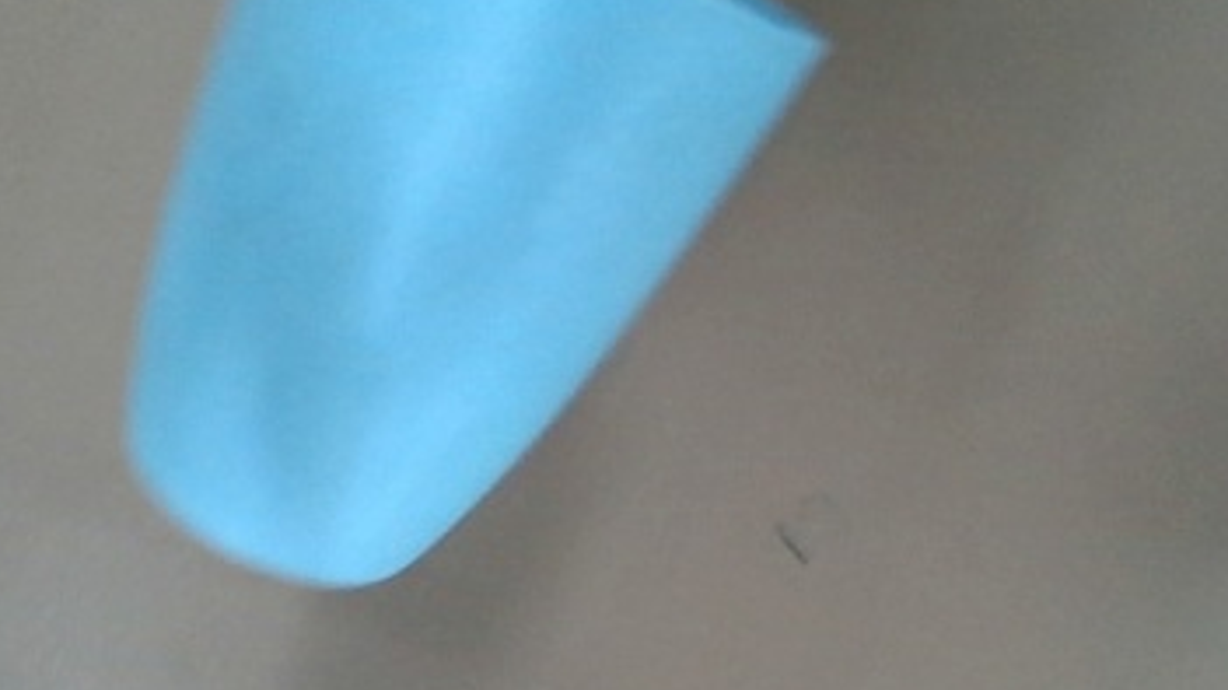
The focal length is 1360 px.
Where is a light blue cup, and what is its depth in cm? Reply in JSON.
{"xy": [484, 103], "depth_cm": 18.4}
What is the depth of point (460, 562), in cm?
51.0
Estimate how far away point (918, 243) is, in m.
0.495
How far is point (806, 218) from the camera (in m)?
0.490
